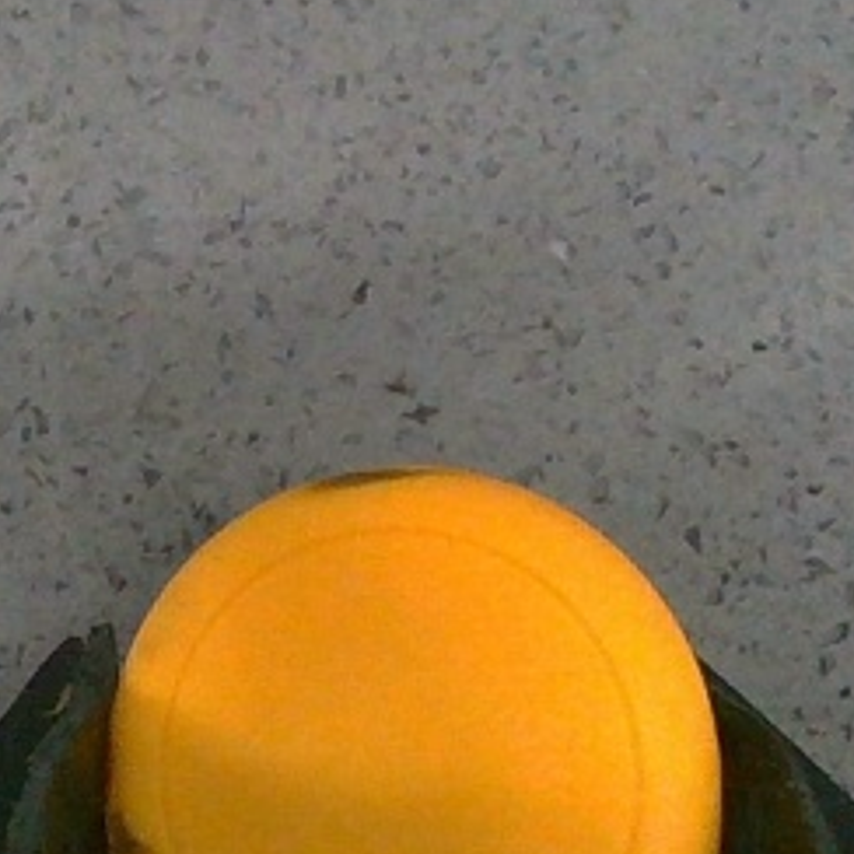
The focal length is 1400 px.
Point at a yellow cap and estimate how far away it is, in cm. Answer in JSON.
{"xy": [418, 743], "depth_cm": 8.2}
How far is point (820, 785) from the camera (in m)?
0.081
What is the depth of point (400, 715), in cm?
8.3
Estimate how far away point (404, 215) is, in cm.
18.6
